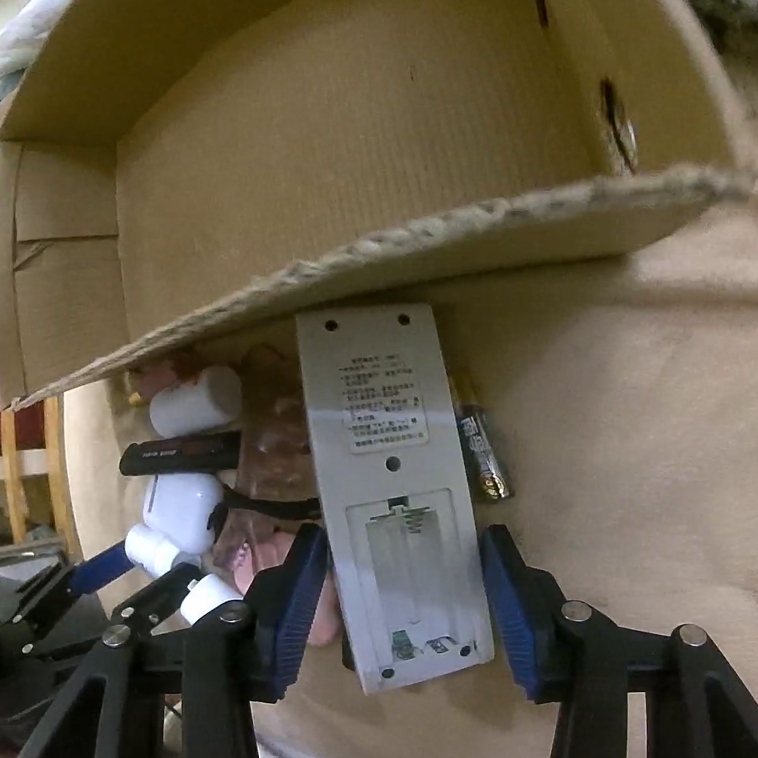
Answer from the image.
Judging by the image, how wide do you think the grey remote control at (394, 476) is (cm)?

About 3.6 cm, judging by the image.

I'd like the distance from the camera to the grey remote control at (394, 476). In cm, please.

Depth: 9.9 cm.

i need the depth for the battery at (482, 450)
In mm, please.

Roughly 102 mm from the viewpoint.

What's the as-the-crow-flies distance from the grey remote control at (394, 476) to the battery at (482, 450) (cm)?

Close to 2.3 cm.

